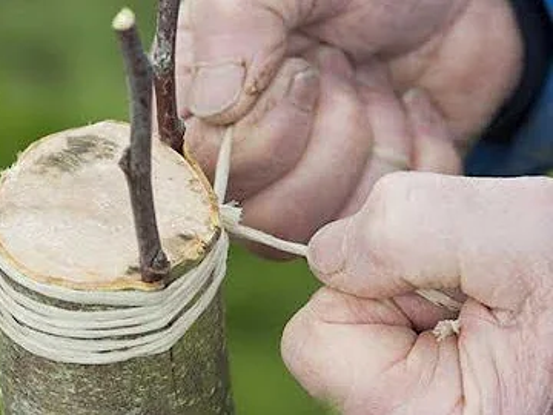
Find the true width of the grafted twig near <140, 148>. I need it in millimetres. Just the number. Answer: 7
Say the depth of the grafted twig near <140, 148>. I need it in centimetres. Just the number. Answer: 52.4
